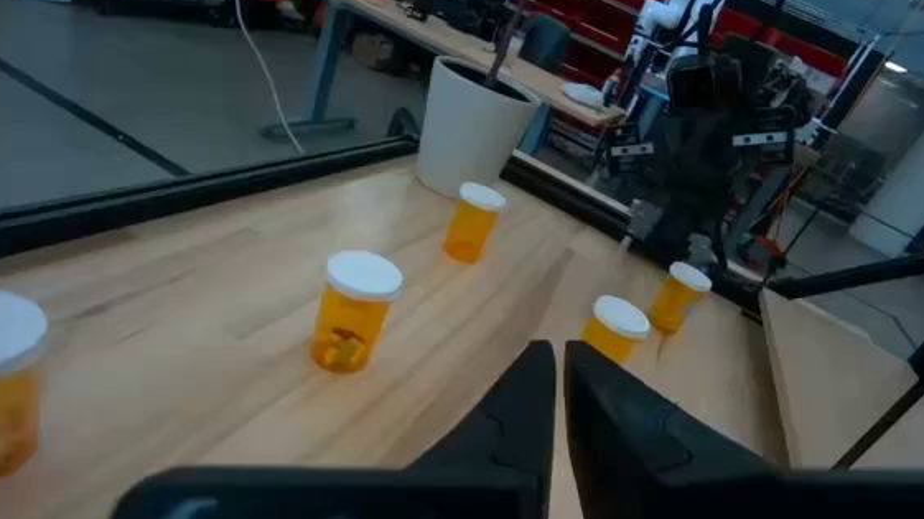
[request] Are my finger tips less than 10 in off from the white cap at (15, 322)? True or false?
[reply] true
